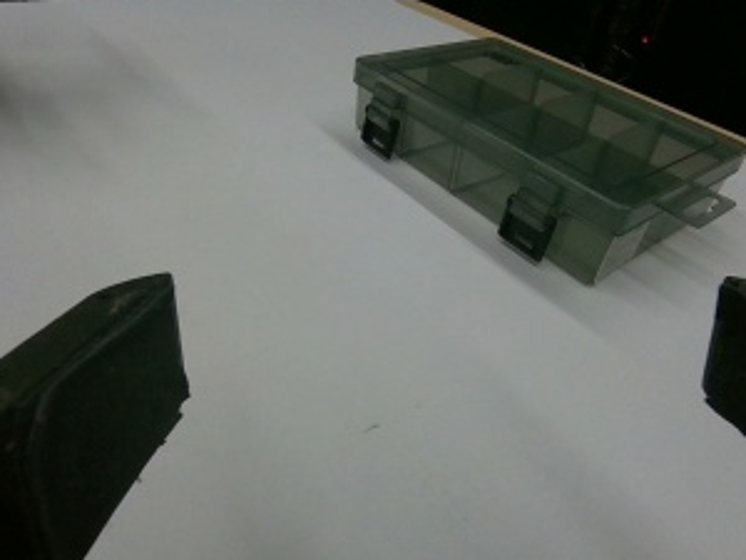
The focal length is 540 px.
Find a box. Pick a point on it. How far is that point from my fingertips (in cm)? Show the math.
Where the fingertips would meet: at (439, 292), depth ≈ 11.2 cm
Box: at (598, 202), depth ≈ 23.5 cm
Forward = object depth - fingertip depth = 23.5 - 11.2 = 12.3 cm
Right of the fingertips ≈ 7.9 cm
Down from the fingertips ≈ -3.2 cm
Distance = sqrt(forward^2 + right^2 + down^2) = sqrt(12.3^2 + 7.9^2 + (-3.2)^2) = 15.0 cm
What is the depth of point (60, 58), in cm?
40.0
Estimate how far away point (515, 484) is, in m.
0.177
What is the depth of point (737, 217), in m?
0.330
